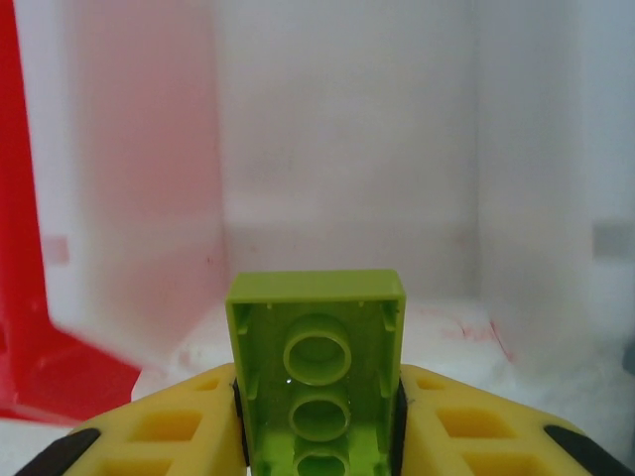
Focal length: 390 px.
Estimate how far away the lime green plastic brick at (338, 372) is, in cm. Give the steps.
Real span: about 3.0 cm
Endpoints: (237, 372), (398, 372)
Span in the image = 398 - 237 = 161 px
Depth = focal length * real span / span in the image = 390 * 3.0 / 161 = 7.3 cm
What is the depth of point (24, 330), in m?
0.094
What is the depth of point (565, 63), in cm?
6.9
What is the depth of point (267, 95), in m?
0.149
